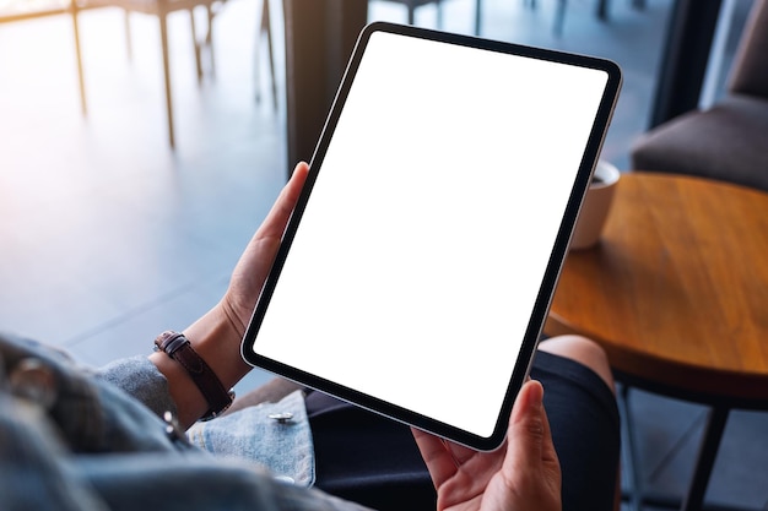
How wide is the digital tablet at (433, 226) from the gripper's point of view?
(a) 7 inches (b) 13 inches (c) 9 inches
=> a
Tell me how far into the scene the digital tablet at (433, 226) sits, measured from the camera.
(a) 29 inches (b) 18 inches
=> a
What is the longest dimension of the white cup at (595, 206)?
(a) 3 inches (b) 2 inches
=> a
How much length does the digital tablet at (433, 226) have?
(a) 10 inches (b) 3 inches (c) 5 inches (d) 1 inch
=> a
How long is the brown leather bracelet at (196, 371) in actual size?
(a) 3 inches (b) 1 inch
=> a
